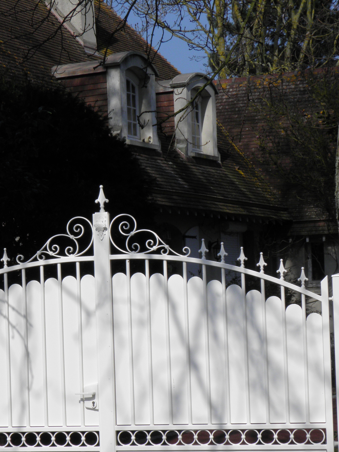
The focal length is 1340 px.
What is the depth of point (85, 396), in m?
8.901
